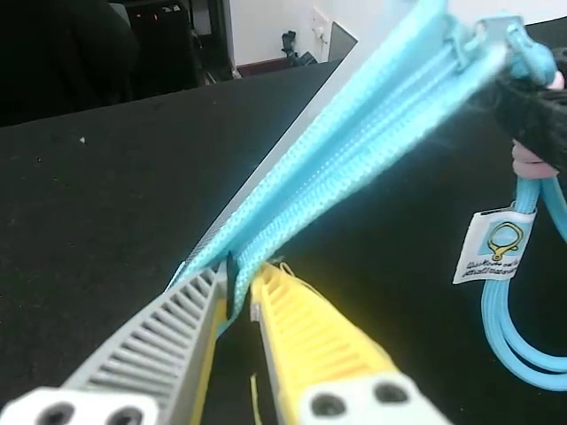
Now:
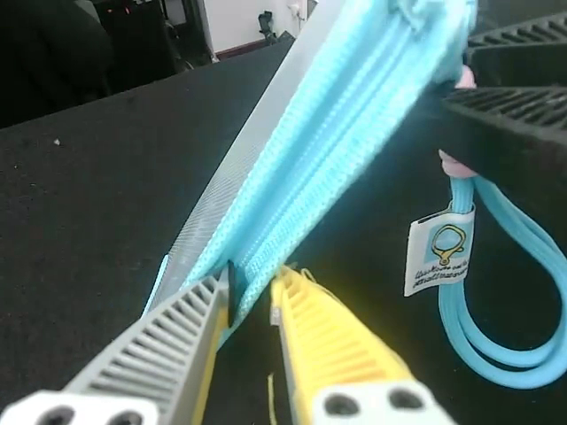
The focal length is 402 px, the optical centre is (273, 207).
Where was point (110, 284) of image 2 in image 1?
[123, 286]
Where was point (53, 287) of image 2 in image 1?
[67, 283]
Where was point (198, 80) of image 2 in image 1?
[224, 93]
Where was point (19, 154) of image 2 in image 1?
[43, 148]
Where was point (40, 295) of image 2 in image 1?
[53, 289]
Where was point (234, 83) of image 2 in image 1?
[259, 100]
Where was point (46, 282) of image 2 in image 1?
[60, 277]
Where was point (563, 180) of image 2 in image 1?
moved
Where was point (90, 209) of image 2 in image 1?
[110, 209]
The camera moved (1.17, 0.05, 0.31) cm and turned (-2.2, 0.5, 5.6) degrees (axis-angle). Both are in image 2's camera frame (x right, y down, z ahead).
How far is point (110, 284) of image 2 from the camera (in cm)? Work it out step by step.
In image 1: (123, 286)
Lens distortion: small
Corrected for the turn = (123, 286) rotated by (2.2, -0.5, -5.6) degrees = (128, 285)
Disparity in x = 128 - 110 = 18 px
Pixels from centre = 128 - 273 = -145 px
Depth = (focal length * move right - pixels from centre * move ahead) / disparity = (402 * 1.17 - (-145) * 0.31) / 18 = (470.34 - (-44.95)) / 18 = 515.29 / 18 = 28.6 cm
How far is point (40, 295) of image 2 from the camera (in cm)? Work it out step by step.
In image 1: (53, 289)
Lens distortion: small
Corrected for the turn = (53, 289) rotated by (2.2, -0.5, -5.6) degrees = (59, 295)
Disparity in x = 59 - 40 = 19 px
Pixels from centre = 59 - 273 = -214 px
Depth = (focal length * move right - pixels from centre * move ahead) / disparity = (402 * 1.17 - (-214) * 0.31) / 19 = (470.34 - (-66.34)) / 19 = 536.68 / 19 = 28.2 cm
